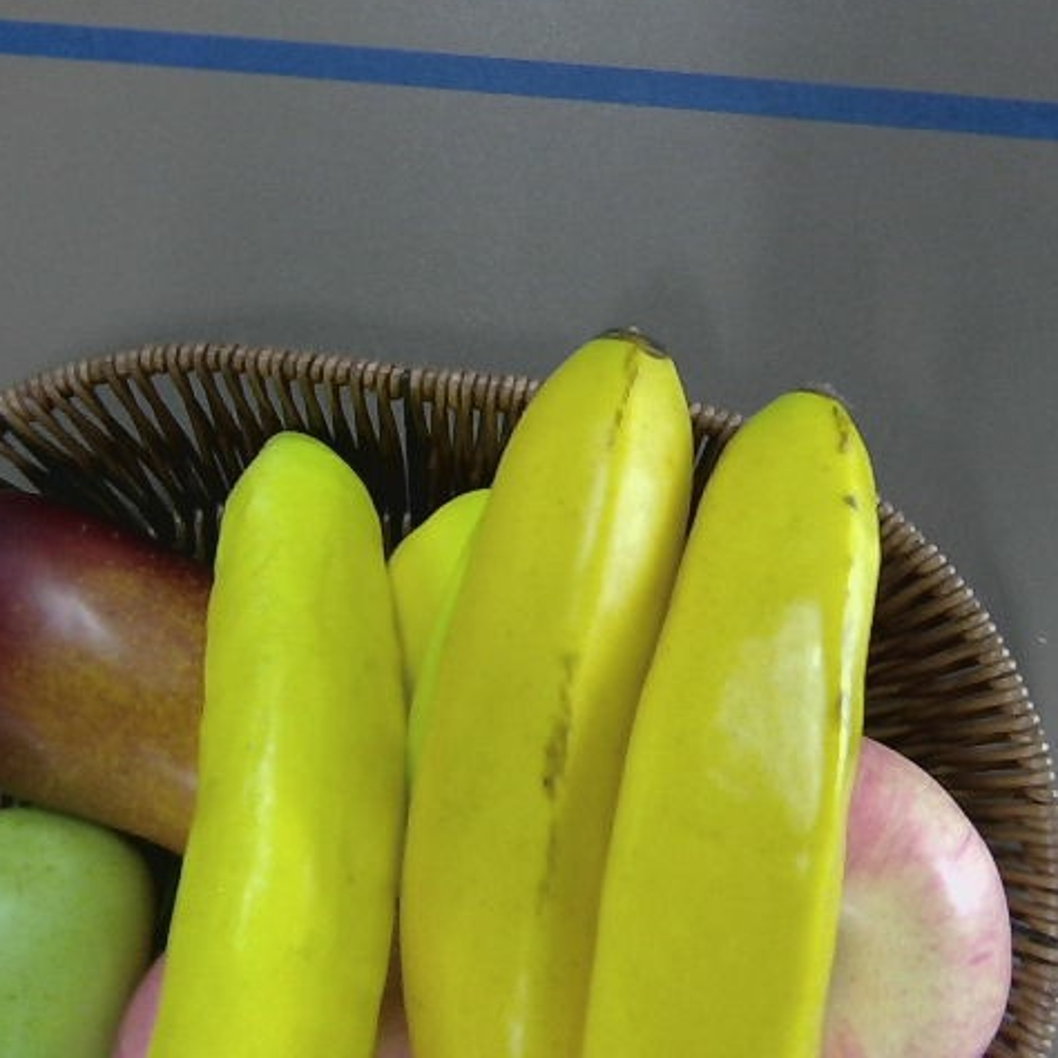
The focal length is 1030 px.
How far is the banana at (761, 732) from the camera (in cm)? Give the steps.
Real span ≈ 3.7 cm
Opposite edges: (636, 717), (858, 744)
Span in the image = √((858 − 636)² + (744 − 717)²) = 224 px
Depth = focal length × real span ÷ span in the image = 1030 × 3.7 ÷ 224 = 17.0 cm
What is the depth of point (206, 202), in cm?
29.5
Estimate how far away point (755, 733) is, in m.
0.166
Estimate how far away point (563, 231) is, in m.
0.287
